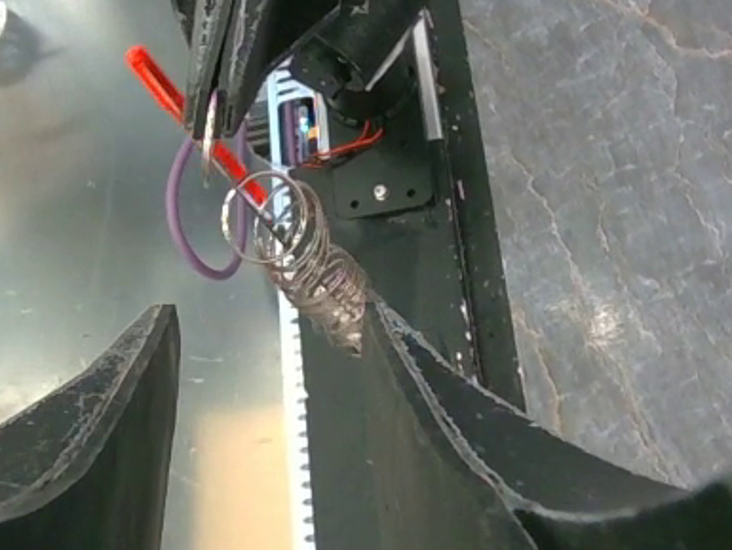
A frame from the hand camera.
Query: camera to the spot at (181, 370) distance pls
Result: 0.581 m.
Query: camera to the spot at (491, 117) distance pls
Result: 0.582 m.
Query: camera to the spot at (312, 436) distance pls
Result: 0.542 m.
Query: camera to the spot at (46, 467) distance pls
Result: 0.078 m.
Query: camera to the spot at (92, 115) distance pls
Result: 0.673 m.
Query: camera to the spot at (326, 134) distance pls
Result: 0.603 m.
